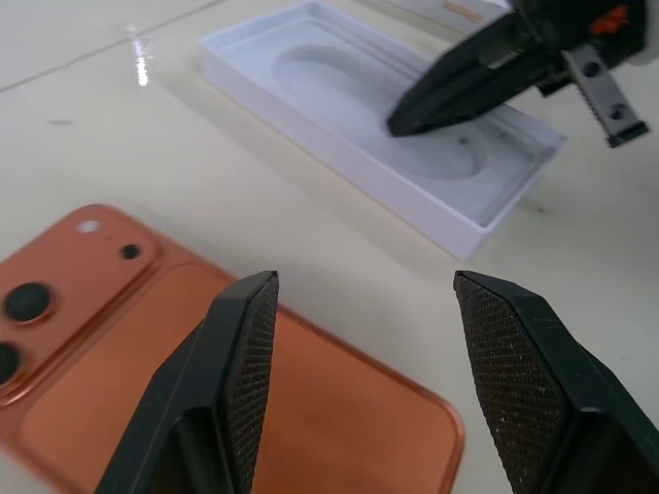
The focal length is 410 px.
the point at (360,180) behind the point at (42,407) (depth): 7.3 centimetres
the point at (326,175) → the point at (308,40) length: 10.5 centimetres
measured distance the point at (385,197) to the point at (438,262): 3.7 centimetres
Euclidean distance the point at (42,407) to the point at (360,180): 14.0 centimetres
